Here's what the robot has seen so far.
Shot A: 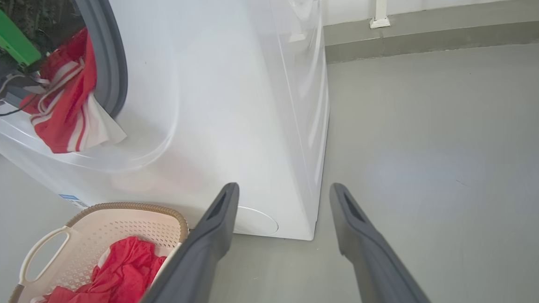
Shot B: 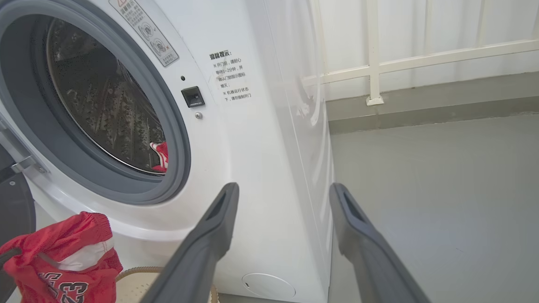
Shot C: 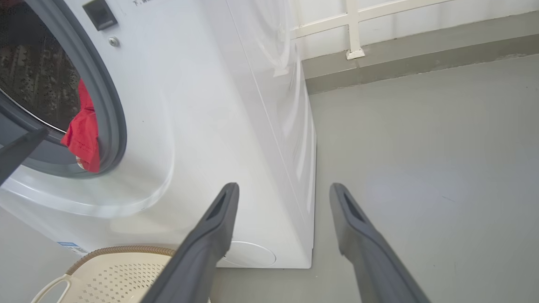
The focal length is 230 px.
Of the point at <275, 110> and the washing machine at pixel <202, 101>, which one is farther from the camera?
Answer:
point at <275, 110>
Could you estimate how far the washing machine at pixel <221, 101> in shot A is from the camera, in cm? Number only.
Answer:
20
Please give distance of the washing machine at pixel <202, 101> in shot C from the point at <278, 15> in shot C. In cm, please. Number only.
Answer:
25
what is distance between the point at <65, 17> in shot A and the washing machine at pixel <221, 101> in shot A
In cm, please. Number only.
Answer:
52
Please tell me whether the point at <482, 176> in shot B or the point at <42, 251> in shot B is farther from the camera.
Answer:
point at <482, 176> in shot B
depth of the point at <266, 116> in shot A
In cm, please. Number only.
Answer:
20
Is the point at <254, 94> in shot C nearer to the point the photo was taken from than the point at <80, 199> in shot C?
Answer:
Yes.
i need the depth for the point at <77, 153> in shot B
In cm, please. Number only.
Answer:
42
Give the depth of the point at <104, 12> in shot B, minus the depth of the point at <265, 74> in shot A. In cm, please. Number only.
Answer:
5
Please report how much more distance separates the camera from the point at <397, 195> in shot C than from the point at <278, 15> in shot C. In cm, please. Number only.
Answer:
11
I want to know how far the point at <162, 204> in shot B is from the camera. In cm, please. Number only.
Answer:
38
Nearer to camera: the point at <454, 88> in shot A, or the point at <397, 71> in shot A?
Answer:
point at <454, 88> in shot A
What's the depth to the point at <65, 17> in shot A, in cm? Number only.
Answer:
46
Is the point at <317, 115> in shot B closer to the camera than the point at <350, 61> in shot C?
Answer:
Yes.
